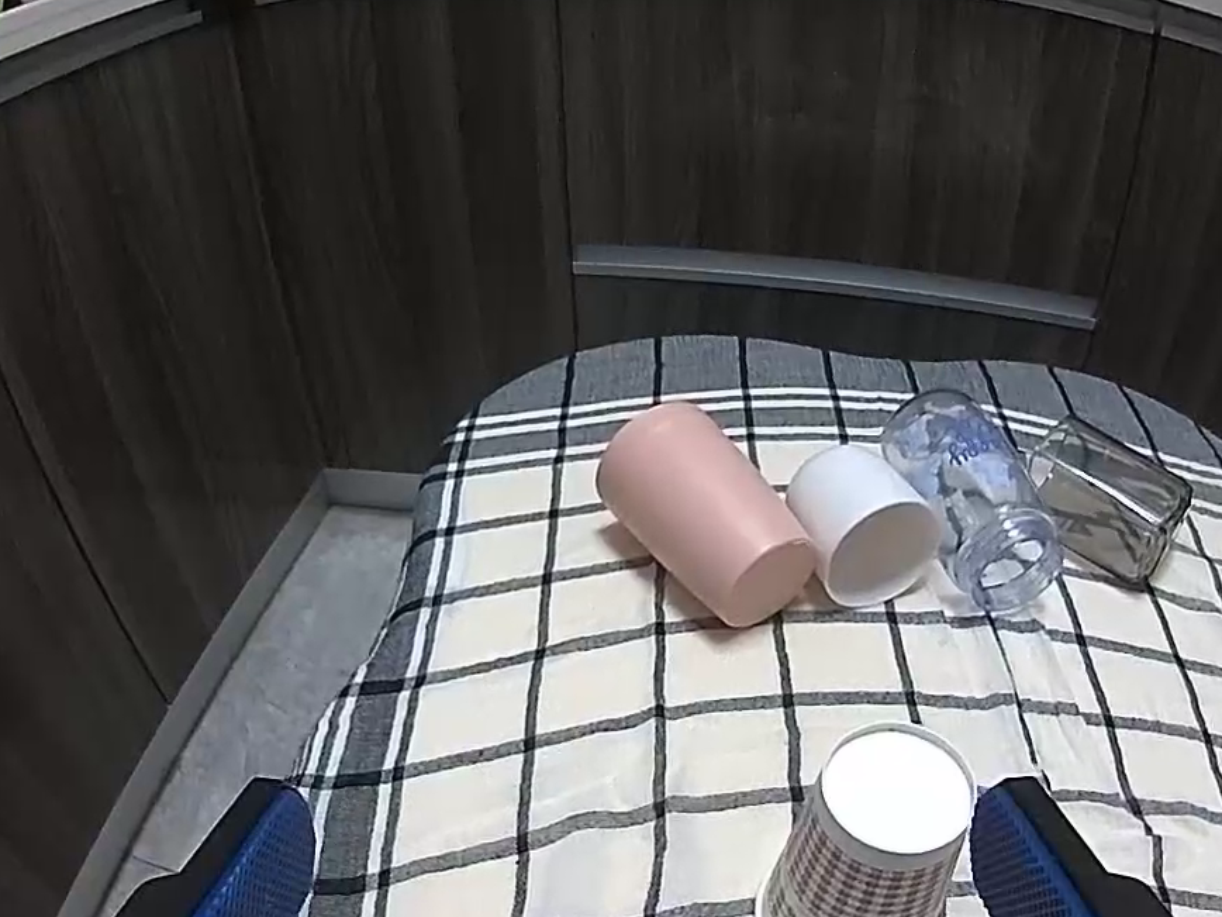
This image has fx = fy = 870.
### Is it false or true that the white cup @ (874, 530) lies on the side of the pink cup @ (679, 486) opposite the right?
false

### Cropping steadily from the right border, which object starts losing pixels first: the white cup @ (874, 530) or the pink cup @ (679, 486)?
the white cup

